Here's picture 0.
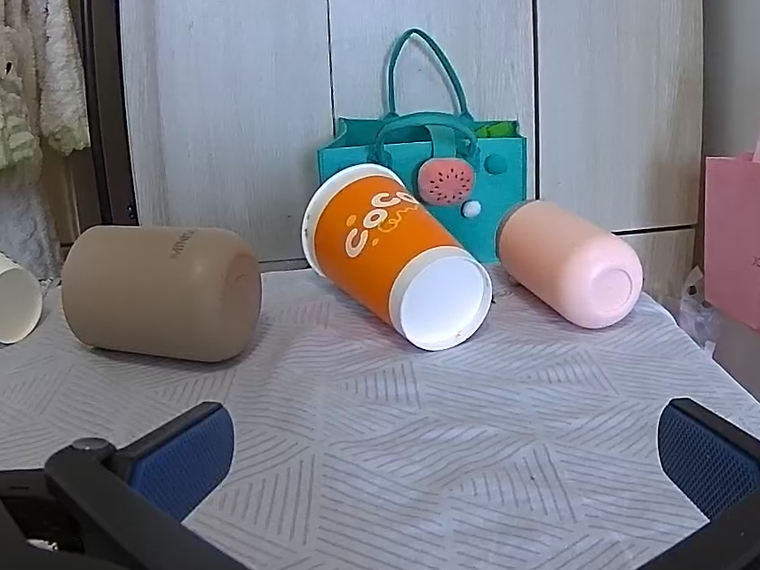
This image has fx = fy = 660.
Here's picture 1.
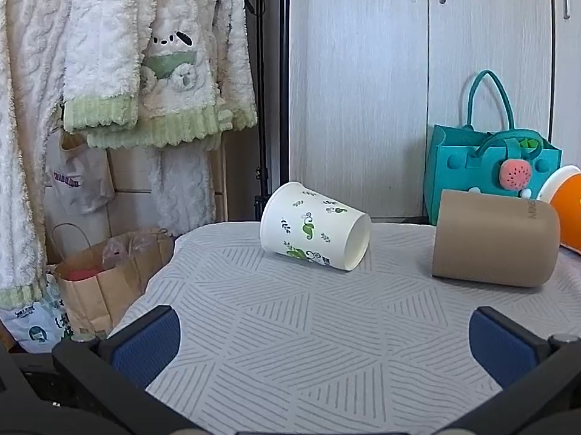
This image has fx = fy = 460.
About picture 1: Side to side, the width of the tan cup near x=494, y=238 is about 7 centimeters.
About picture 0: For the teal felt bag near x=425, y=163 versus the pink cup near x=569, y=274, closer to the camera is the pink cup.
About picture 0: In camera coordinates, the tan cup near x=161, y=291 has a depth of 33 centimeters.
